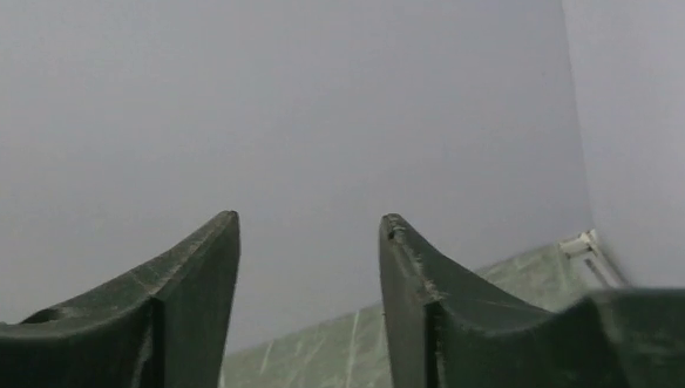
> Find the distance between the spot at (x=489, y=259) and the camera. Report lengths in cm. Number only.
80
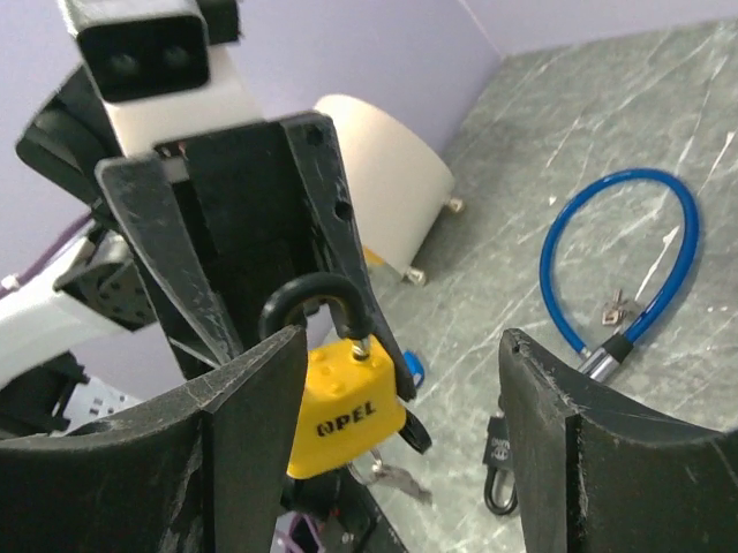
> Find the distance between the spot at (x=677, y=269) and the camera. Report lengths in cm. Number only.
43
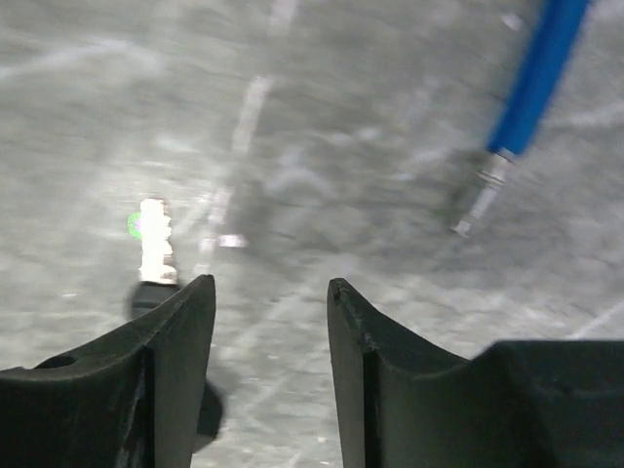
> Find the distance between the spot at (x=372, y=404) and the camera. Report lengths in cm. Number only.
7
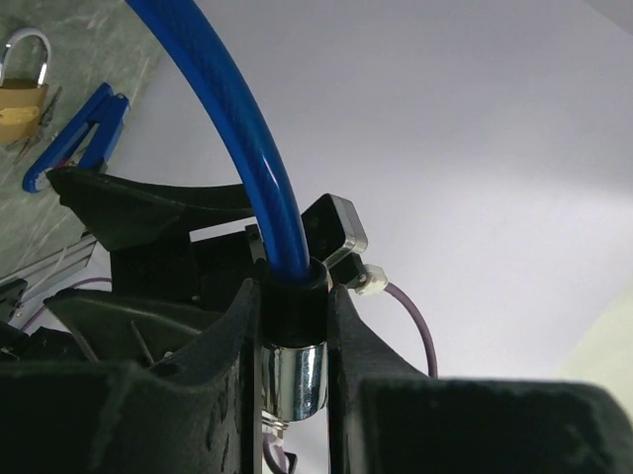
> Find the distance between the spot at (x=419, y=259) and the camera. Report lengths in cm. Number only.
75
